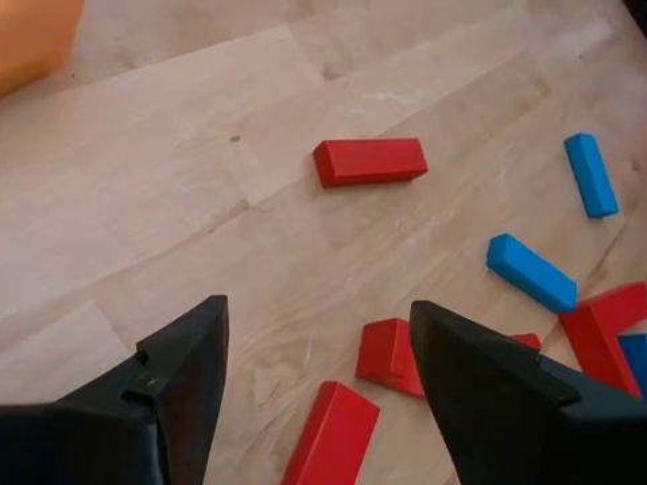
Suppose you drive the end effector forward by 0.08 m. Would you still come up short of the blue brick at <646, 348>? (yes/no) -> Yes.
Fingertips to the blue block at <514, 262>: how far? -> 0.24 m.
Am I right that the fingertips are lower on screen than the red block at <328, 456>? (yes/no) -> No.
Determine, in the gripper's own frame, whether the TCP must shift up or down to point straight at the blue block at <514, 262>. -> Down.
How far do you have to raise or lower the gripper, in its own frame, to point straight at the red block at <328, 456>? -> 0.11 m down.
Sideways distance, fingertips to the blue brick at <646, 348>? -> 0.26 m to the right.
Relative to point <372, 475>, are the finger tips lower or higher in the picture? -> Higher.
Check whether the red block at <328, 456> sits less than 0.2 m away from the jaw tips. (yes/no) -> Yes.
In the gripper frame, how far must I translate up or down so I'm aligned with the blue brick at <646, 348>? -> 0.12 m down.
